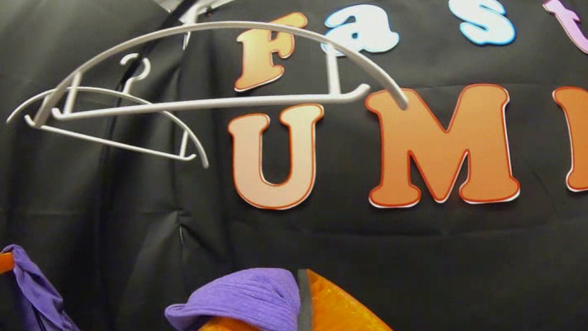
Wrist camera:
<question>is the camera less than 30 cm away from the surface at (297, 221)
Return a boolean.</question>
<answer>False</answer>
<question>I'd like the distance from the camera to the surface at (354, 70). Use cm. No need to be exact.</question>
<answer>Around 68 cm.</answer>
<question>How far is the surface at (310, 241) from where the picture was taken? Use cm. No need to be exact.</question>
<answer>It's roughly 66 cm from the lens.</answer>
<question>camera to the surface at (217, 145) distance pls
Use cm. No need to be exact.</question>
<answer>86 cm.</answer>
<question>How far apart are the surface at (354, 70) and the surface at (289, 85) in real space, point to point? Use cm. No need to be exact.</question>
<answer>approx 20 cm</answer>
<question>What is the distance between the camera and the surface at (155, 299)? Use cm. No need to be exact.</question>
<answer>Maybe 73 cm.</answer>
